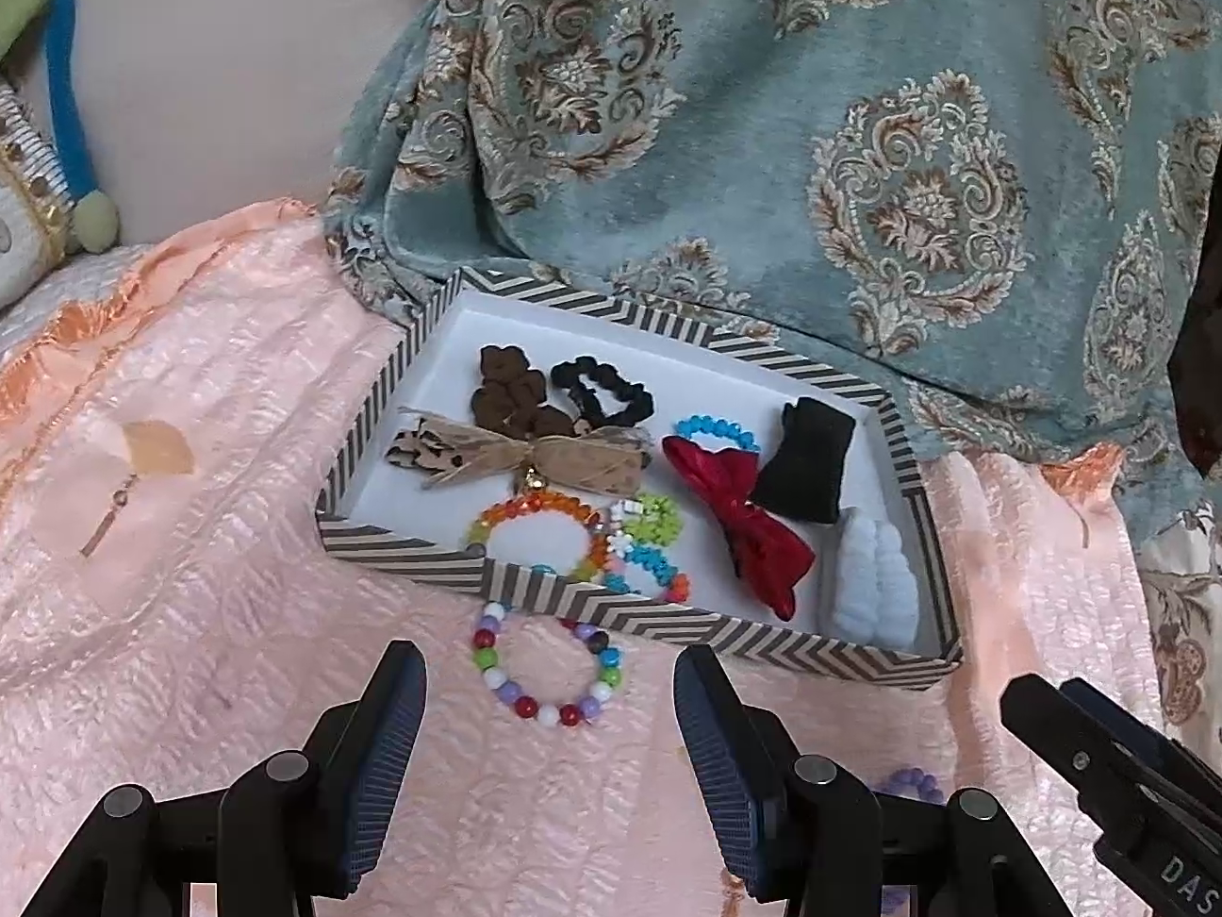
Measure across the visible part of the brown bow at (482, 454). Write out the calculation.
Real span ≈ 13.3 cm
Edge pixels: (390, 448), (642, 465)
Span in pixels = √((642 − 390)² + (465 − 448)²) = 253 px
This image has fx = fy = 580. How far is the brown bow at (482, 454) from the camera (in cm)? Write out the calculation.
Depth = focal length × real span ÷ span in pixels = 580 × 13.3 ÷ 253 = 30.5 cm
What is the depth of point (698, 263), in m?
0.406
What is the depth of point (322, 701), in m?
0.223
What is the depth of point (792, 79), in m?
0.319
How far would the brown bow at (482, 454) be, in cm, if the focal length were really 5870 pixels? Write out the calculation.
Depth = focal length × real span ÷ span in pixels = 5870 × 13.3 ÷ 253 = 308.6 cm
